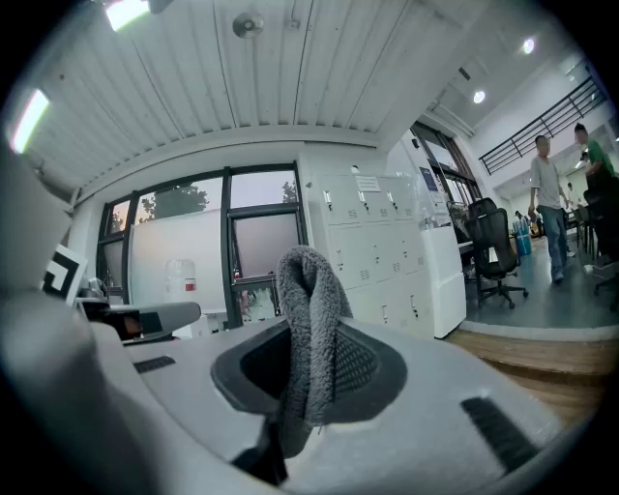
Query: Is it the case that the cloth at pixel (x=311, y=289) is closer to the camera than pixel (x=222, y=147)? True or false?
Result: True.
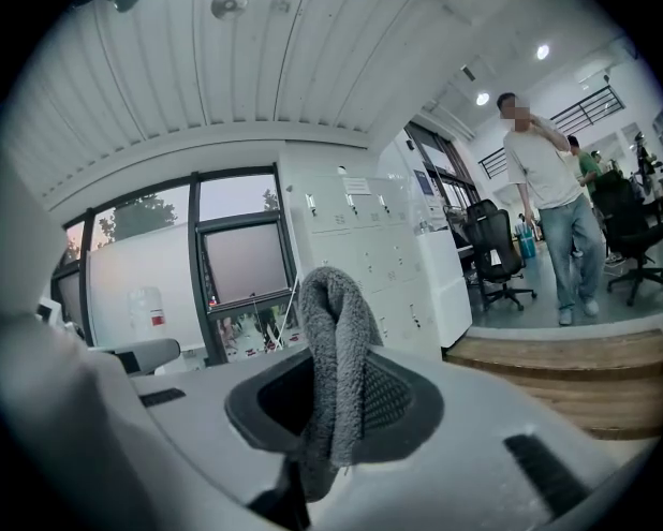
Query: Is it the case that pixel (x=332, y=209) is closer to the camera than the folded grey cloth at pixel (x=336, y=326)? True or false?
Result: False.
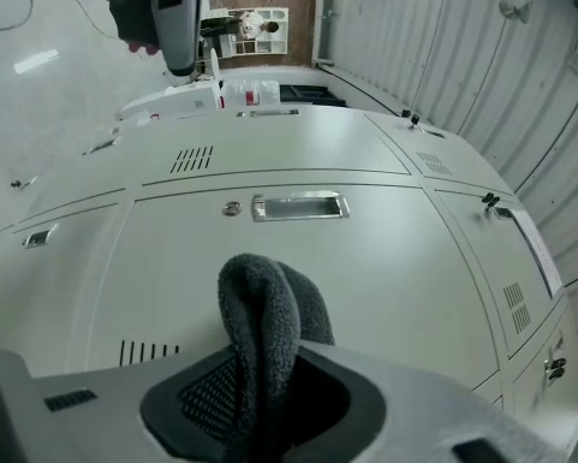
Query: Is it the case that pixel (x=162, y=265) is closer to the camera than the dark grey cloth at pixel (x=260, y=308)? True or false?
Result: False.
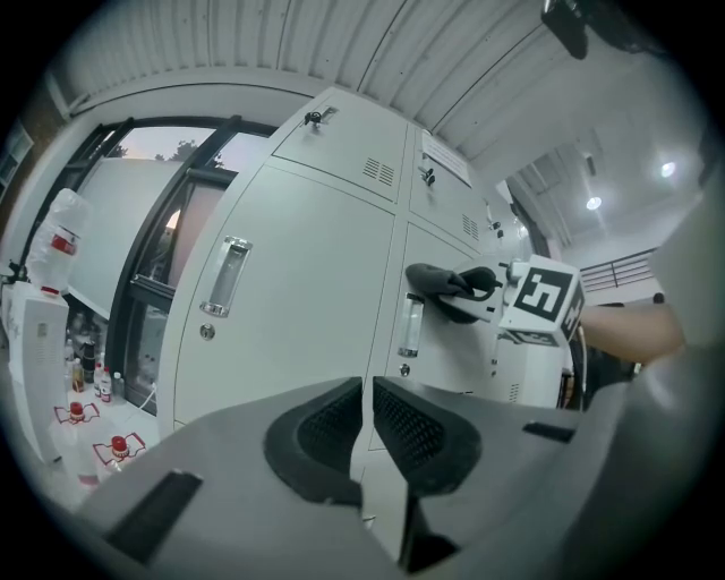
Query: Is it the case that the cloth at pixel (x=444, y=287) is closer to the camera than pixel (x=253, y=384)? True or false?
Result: False.
